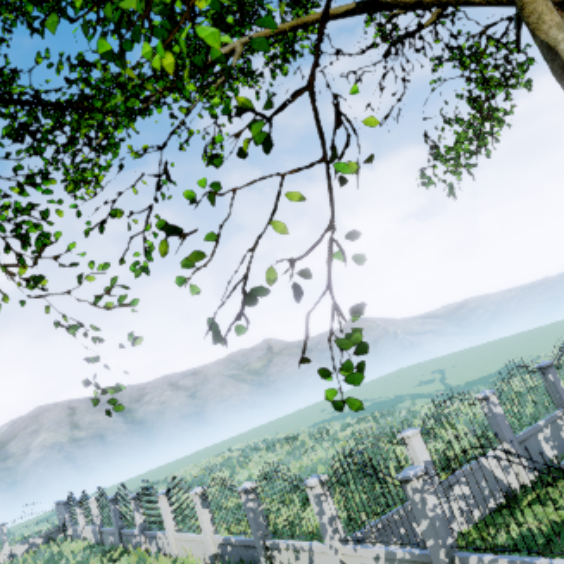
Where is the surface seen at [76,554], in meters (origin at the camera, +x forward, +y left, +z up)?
(29.55, 10.45, -13.05)

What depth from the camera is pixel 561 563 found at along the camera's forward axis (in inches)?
354

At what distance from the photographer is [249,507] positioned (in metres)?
15.8

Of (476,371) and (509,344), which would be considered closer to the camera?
(476,371)

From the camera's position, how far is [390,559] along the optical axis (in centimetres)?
1189

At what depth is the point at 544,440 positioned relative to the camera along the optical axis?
1780 centimetres

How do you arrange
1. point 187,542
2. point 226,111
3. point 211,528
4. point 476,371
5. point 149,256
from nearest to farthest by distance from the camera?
point 226,111 < point 149,256 < point 211,528 < point 187,542 < point 476,371

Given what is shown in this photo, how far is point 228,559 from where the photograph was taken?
16.5m

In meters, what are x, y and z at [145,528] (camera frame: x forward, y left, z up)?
(23.24, 5.51, -9.21)

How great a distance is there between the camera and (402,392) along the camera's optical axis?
57.0 meters

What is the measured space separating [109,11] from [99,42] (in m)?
0.29

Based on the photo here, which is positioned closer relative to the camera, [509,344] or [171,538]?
[171,538]

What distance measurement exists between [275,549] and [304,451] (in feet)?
69.4

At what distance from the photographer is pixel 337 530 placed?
43.3 feet

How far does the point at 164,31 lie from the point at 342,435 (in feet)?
113

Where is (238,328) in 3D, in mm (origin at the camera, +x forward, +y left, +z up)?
(4989, 413, -346)

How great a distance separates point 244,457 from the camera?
42.8 meters

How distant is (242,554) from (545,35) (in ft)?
53.4

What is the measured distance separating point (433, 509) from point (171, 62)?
9692 millimetres

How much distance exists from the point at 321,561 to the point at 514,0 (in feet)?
49.4

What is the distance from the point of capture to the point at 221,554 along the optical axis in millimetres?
17926

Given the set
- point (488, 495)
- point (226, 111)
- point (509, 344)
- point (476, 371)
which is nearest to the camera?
point (226, 111)

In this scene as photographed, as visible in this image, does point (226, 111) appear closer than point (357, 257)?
Yes
